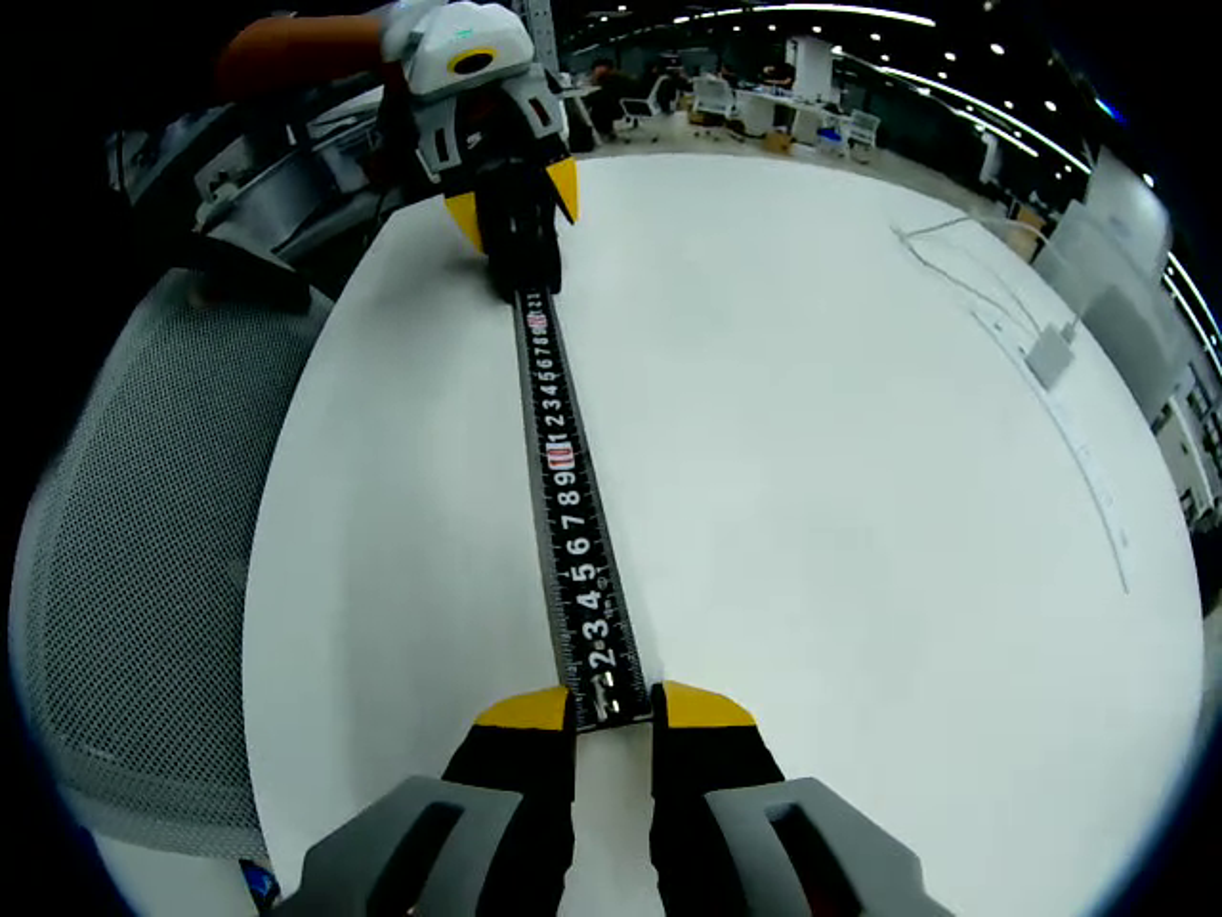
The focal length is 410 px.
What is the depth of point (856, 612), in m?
0.129
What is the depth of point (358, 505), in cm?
16.2
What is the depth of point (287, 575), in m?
0.145
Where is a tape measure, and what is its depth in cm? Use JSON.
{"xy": [587, 612], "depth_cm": 12.7}
